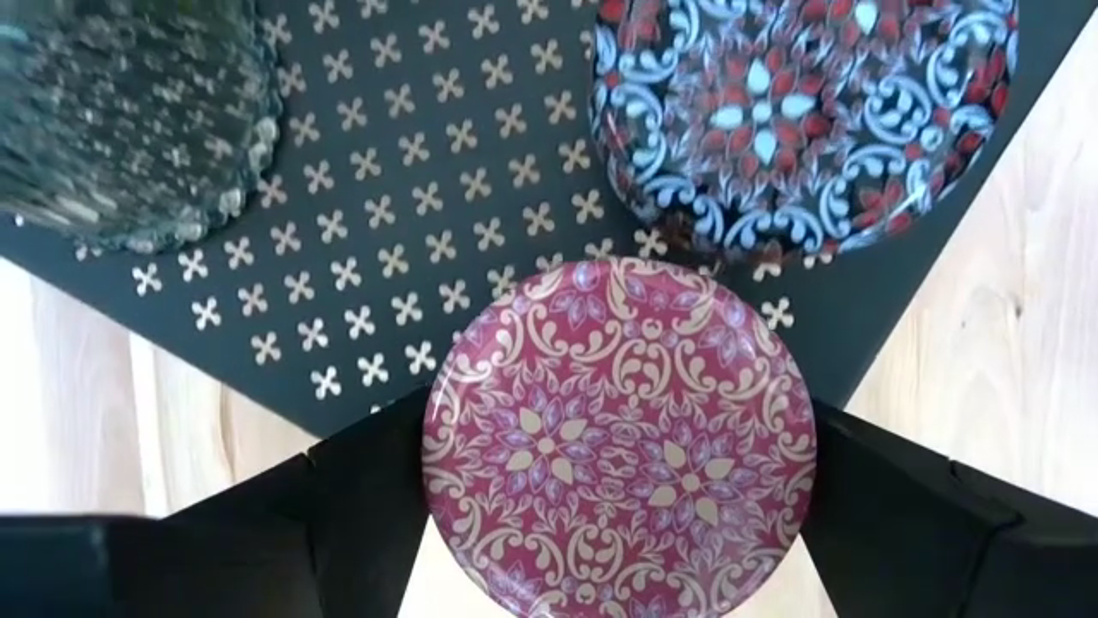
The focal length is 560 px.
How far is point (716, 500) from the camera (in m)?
0.084
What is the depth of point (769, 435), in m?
0.082
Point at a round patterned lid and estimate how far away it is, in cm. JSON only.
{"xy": [620, 430], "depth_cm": 8.4}
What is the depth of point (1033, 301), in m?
0.256
